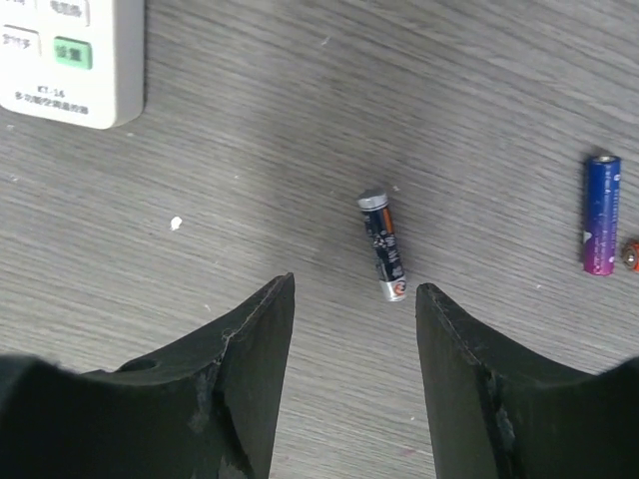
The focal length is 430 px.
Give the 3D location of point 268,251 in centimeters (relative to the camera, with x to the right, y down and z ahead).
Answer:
(-1.9, 0.5, 16.8)

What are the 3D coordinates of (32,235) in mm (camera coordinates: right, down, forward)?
(-108, -2, 174)

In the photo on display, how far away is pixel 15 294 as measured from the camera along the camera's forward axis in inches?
7.36

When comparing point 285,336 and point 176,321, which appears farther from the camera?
point 176,321

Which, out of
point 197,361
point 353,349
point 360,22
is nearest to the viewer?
point 197,361

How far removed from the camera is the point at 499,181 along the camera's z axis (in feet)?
0.482

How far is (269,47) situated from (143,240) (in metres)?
0.086

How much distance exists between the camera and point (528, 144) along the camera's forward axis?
0.462 feet

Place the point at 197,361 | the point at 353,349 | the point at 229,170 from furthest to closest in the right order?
the point at 353,349
the point at 229,170
the point at 197,361

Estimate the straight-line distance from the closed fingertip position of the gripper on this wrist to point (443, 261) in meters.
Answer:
0.039

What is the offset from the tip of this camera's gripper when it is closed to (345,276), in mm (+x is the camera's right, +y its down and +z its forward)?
(-1, -3, 20)

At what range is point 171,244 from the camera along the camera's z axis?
0.170 metres

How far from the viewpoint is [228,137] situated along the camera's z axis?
151 millimetres

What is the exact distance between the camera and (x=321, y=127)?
0.146 metres

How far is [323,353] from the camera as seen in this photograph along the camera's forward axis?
18.5 centimetres

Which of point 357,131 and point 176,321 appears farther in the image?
point 176,321

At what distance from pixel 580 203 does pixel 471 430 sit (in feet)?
0.367

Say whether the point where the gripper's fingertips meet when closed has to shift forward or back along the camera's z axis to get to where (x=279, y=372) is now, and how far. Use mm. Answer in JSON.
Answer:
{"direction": "back", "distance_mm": 25}

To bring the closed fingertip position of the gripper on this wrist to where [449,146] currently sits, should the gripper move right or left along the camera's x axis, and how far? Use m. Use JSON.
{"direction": "right", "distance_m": 0.033}

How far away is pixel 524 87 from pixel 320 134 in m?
0.068

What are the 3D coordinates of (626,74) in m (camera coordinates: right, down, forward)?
(0.098, -0.053, 0.129)

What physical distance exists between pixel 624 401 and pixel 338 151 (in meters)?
0.124

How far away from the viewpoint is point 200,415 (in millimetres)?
65

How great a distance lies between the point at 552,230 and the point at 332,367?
0.348ft

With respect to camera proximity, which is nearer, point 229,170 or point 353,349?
point 229,170

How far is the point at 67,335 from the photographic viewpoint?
19.4 centimetres

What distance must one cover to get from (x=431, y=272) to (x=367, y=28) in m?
0.089
